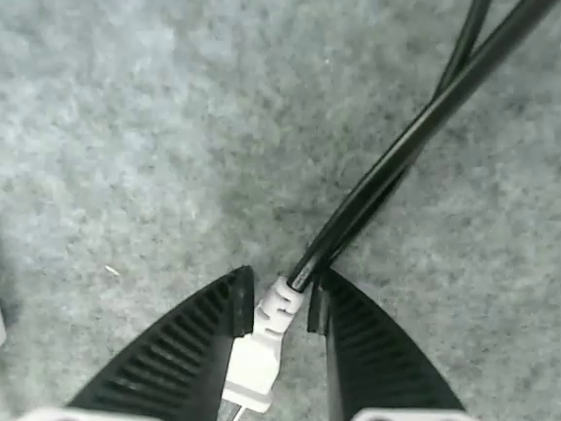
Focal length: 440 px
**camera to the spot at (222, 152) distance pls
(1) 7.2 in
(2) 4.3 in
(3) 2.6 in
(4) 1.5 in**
2

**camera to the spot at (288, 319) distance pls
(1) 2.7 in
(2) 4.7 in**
2

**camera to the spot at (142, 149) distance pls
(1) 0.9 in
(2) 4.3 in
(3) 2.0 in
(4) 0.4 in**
2

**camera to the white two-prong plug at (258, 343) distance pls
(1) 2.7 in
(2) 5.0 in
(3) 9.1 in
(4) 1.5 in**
2

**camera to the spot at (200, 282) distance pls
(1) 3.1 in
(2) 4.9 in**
2

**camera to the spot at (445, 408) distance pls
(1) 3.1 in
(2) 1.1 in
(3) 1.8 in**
1

